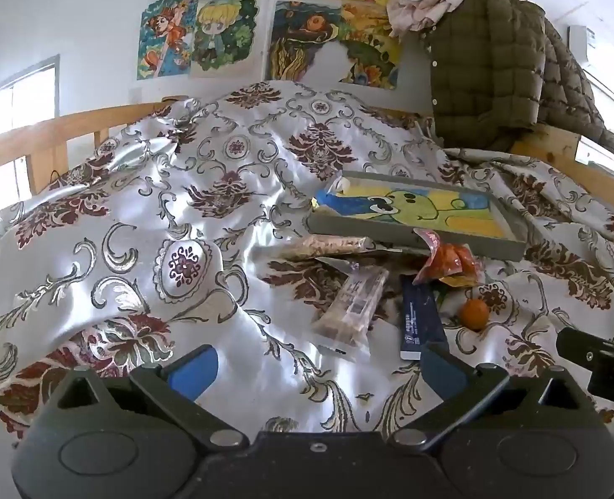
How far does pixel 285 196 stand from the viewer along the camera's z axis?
24.45 inches

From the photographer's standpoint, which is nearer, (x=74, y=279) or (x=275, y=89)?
(x=74, y=279)

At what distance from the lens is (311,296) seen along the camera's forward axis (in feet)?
1.050

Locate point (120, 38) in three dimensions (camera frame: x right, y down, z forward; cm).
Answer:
(-81.3, -92.8, 94.7)

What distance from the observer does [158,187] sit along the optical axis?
0.462 m

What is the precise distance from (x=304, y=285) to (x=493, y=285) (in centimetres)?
22.4

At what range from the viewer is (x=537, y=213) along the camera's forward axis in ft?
1.720

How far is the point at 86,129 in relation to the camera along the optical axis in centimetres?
55.0

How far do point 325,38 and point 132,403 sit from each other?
130.8cm

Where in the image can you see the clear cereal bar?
(349, 314)

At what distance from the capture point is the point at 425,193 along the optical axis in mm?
643

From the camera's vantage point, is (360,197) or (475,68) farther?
(475,68)

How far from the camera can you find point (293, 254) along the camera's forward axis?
0.389 m

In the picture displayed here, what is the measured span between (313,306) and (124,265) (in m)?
0.195

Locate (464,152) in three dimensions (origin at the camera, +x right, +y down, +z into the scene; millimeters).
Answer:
(452, -291, 803)

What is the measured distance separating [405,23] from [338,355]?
3.824 feet

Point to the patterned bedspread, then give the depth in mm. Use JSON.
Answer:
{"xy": [148, 218], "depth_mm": 393}

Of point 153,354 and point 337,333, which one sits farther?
point 337,333

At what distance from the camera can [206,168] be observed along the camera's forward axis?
64.1 centimetres
